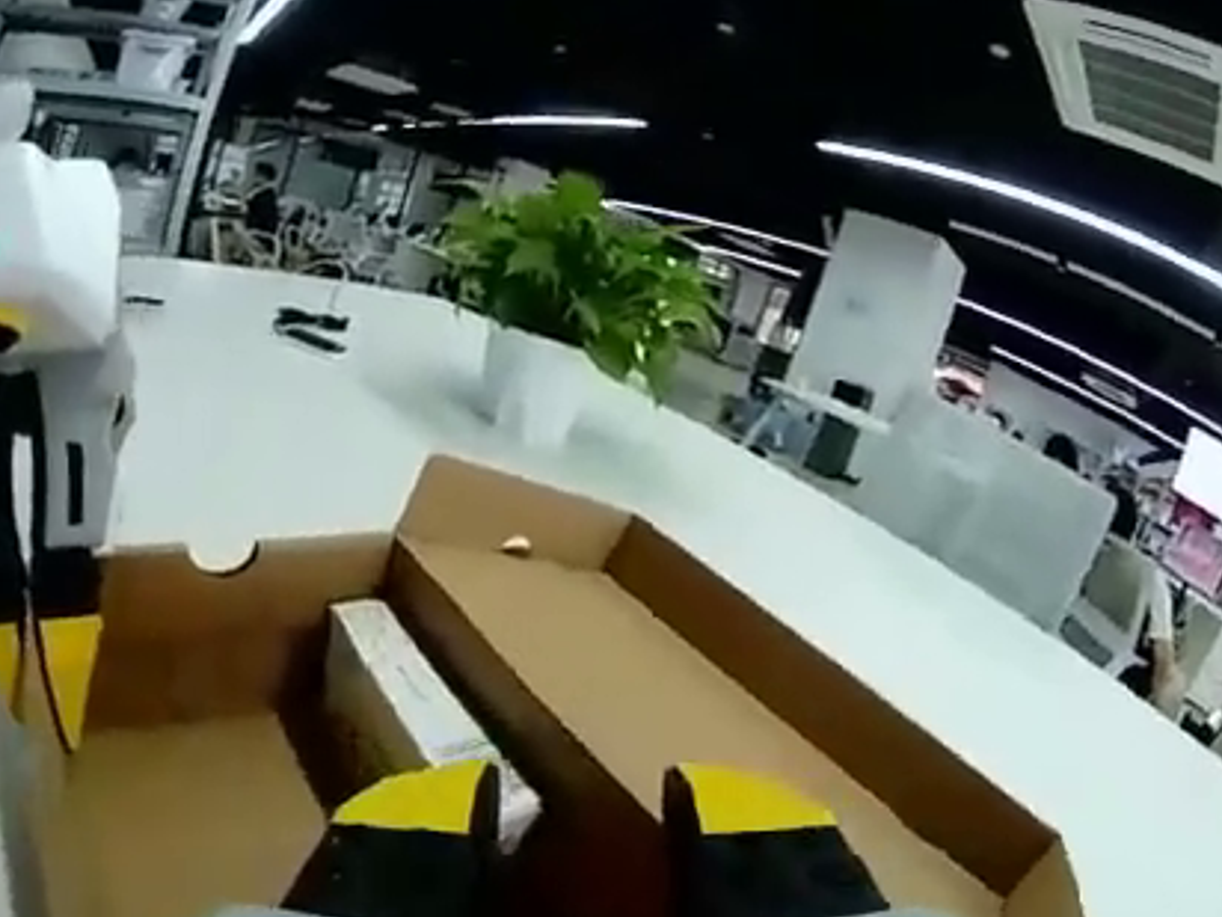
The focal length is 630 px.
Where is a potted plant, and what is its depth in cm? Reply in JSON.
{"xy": [585, 286], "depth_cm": 68.8}
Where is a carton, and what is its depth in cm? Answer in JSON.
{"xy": [404, 687], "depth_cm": 21.0}
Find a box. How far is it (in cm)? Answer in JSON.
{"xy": [745, 710], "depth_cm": 27.1}
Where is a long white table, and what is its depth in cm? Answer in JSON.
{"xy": [262, 434], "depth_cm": 52.7}
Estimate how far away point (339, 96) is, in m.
4.508
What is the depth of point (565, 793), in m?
0.178
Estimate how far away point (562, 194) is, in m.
0.668
